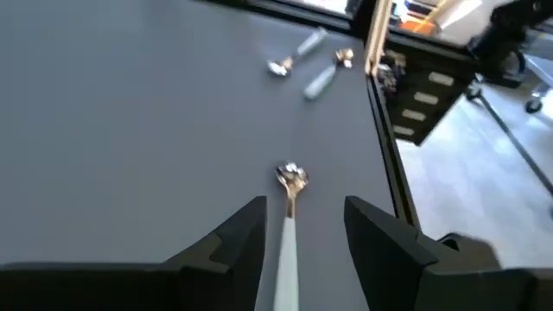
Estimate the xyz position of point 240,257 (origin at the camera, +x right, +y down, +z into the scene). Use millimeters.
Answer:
(-9, 23, 63)

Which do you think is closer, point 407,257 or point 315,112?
point 407,257

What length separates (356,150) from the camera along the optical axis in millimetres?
301

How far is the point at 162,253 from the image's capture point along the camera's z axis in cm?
18.7

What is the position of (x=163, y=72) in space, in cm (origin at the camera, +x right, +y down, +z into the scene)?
(-13.3, -9.8, 32.0)

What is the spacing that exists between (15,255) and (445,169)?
201.3 centimetres

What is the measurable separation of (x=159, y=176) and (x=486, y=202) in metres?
1.96

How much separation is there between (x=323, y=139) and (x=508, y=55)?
43.1cm

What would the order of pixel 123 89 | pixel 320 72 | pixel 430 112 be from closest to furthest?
pixel 123 89, pixel 320 72, pixel 430 112

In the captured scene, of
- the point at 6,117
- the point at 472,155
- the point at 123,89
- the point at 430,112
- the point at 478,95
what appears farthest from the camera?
the point at 478,95

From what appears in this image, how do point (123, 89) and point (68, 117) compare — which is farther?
point (123, 89)

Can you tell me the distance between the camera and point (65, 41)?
32.1 cm

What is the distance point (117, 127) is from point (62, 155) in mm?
48

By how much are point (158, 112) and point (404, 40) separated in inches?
17.81

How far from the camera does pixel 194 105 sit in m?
0.29

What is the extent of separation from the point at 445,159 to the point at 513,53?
1.53 metres

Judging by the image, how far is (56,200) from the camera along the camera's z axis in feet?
0.64

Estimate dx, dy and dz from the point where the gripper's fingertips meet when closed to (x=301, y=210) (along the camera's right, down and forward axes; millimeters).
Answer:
(8, 25, 125)

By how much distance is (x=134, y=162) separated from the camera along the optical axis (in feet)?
0.76

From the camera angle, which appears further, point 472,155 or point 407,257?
point 472,155

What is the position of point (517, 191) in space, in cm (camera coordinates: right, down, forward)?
(153.0, 21.4, 177.8)

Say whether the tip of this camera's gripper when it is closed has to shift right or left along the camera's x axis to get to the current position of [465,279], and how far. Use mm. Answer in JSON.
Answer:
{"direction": "right", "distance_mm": 21}

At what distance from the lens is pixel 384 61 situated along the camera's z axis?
52.7cm

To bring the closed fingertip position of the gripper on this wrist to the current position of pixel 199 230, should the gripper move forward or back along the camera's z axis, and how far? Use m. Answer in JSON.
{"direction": "forward", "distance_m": 0.094}

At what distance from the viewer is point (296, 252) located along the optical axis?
8.16 inches

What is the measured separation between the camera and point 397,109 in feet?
1.96

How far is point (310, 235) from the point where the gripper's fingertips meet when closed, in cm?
11.8
